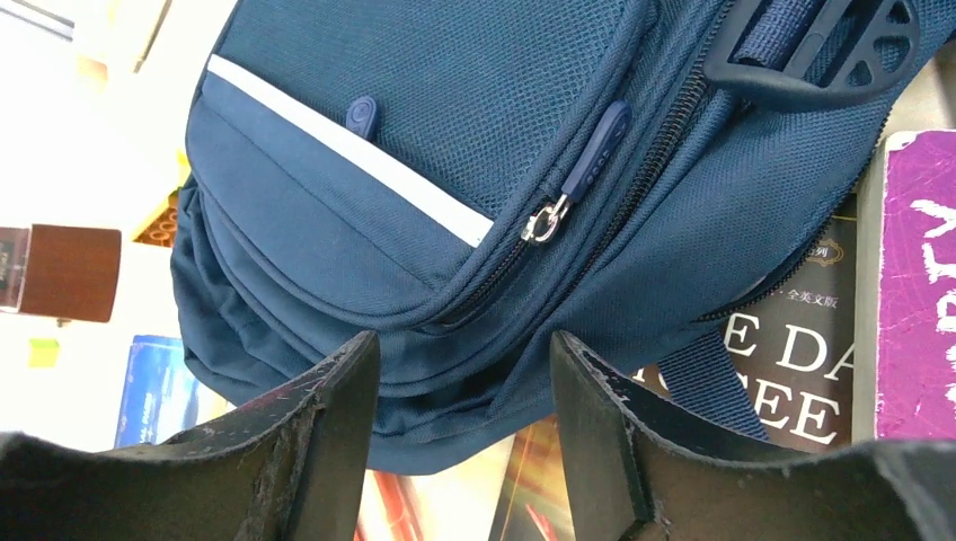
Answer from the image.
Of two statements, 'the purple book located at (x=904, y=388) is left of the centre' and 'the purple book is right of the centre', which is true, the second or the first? The second
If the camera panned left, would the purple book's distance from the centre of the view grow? Yes
